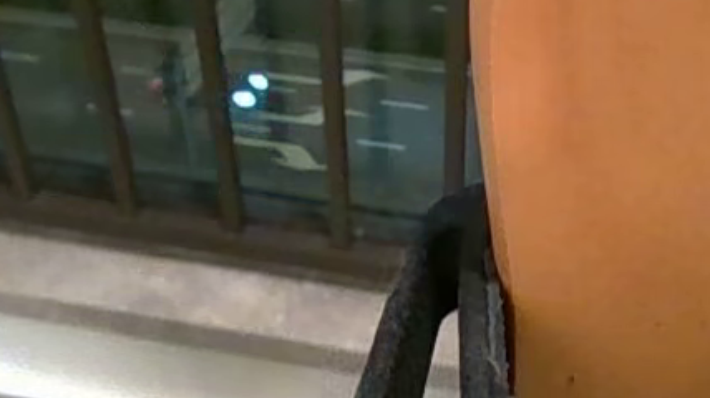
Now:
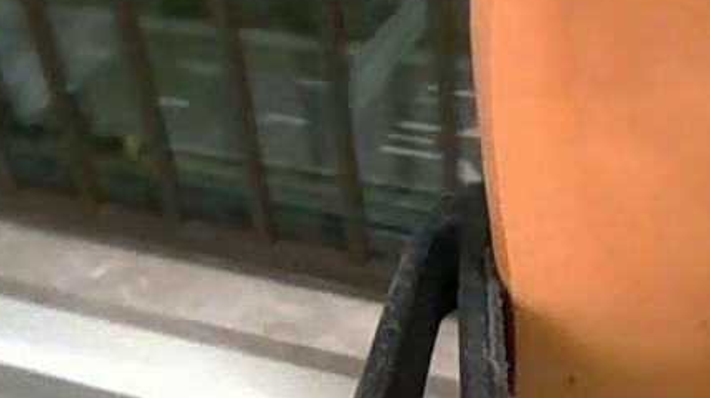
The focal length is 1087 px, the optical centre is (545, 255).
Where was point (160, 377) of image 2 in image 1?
[11, 366]
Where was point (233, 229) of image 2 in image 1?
[90, 201]
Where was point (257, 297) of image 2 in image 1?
[121, 273]
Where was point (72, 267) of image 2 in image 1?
out of view
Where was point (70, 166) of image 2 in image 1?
out of view
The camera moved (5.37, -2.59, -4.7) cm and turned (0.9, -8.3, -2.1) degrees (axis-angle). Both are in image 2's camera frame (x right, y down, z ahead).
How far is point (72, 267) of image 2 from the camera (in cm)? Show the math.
In image 1: out of view, so can't triangulate
Depth ≈ 138.7 cm
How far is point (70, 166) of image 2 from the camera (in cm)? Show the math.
In image 1: out of view, so can't triangulate
Depth ≈ 139.7 cm
